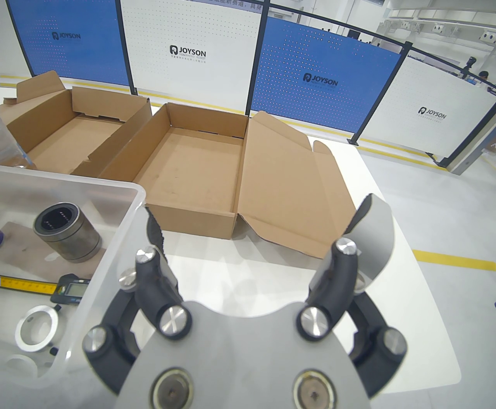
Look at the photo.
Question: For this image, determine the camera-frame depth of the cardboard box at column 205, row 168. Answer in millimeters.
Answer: 414

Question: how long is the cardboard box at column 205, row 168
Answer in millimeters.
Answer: 484

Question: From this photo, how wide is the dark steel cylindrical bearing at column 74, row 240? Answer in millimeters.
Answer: 51

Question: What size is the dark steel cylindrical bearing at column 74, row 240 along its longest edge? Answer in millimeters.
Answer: 83

